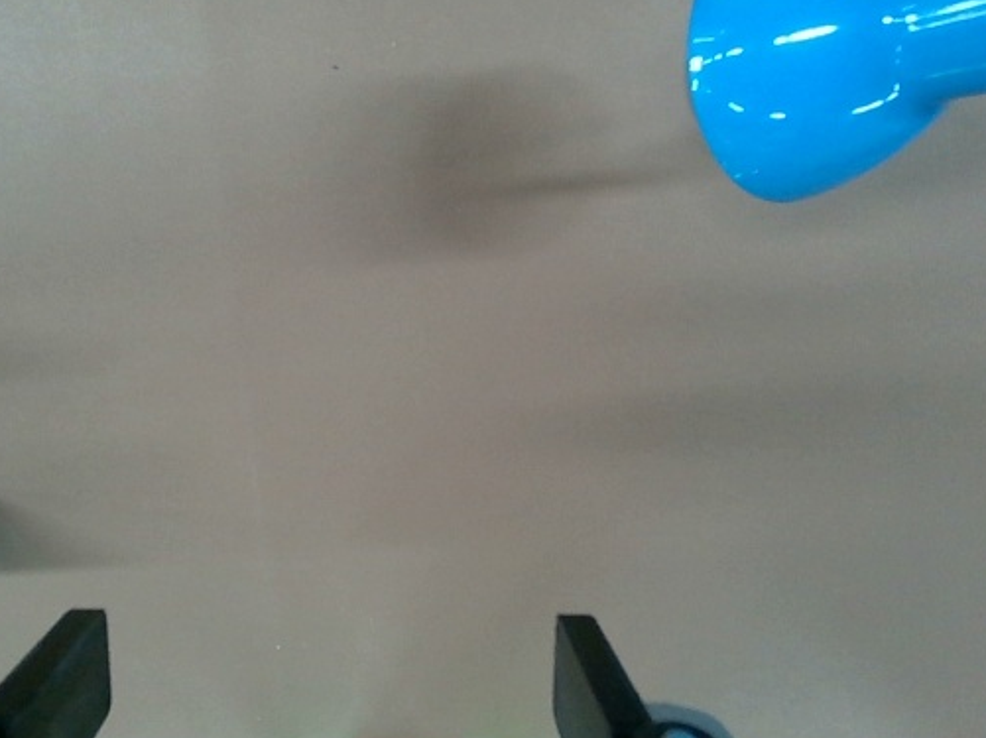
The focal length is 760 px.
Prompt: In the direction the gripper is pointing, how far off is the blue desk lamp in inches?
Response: 4.6 in ahead.

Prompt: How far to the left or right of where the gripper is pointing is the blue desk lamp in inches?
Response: I'd say 6.7 in right.

